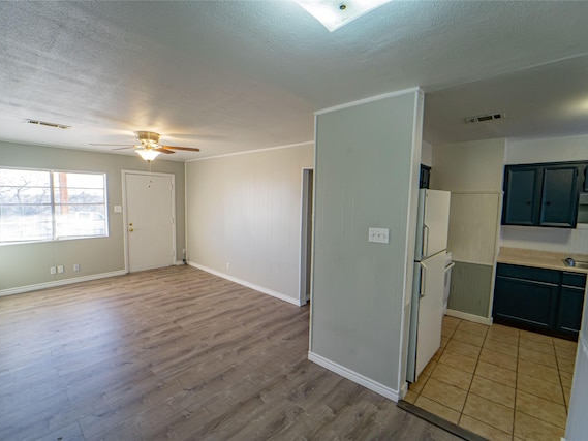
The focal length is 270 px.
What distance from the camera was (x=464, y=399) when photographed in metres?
2.38

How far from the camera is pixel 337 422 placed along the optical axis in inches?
81.7

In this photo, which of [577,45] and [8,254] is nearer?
[577,45]

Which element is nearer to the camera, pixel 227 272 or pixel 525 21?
pixel 525 21

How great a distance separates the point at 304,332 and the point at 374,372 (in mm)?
1184

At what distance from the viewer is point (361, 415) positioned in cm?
214

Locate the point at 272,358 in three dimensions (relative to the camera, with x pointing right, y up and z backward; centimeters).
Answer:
(-24, -146, -285)

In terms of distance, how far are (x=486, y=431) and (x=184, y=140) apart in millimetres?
4604

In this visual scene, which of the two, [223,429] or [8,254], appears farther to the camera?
[8,254]

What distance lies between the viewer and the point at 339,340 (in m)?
2.63

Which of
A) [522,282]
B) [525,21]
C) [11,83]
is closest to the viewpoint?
[525,21]

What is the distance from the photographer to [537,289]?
352cm

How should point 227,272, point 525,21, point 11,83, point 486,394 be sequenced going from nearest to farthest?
point 525,21 → point 11,83 → point 486,394 → point 227,272

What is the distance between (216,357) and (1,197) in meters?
4.43

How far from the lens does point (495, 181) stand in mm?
3744

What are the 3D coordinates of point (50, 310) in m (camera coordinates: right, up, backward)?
(-3.51, -1.29, -3.74)

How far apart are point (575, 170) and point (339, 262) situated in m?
3.24

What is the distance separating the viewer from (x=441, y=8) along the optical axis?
121 cm

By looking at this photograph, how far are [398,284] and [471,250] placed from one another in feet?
7.70

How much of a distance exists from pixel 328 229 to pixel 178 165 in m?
4.92

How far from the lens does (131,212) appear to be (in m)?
5.58

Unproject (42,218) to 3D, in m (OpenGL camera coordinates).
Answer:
(-4.34, 0.04, -4.49)

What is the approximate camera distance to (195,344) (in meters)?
3.05
